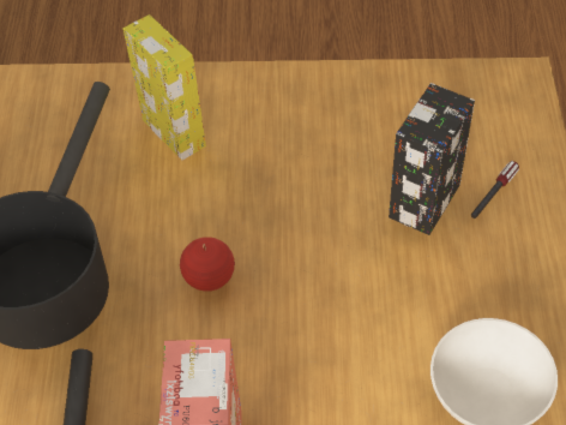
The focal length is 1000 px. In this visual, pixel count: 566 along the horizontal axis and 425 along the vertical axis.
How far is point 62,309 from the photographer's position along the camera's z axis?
117.4cm

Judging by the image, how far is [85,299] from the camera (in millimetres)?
1198

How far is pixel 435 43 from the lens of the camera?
2473 millimetres

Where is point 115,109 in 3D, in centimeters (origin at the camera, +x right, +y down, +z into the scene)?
(-23.8, -14.6, 145.5)

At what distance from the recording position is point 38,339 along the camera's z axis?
1.203 metres

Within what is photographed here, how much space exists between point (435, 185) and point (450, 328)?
17.7 centimetres

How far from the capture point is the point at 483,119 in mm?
1424

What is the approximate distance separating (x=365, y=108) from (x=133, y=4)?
130.1 cm

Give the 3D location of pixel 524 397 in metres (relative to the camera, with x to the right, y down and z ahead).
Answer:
(0.283, 0.217, 1.148)

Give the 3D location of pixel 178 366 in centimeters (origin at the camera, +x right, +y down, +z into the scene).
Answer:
(-10.5, 15.5, 100.8)

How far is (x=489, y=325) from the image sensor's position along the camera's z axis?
1.175 m

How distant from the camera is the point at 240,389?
1.177m

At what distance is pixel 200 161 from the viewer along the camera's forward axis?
1392 mm

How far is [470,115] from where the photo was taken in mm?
1233
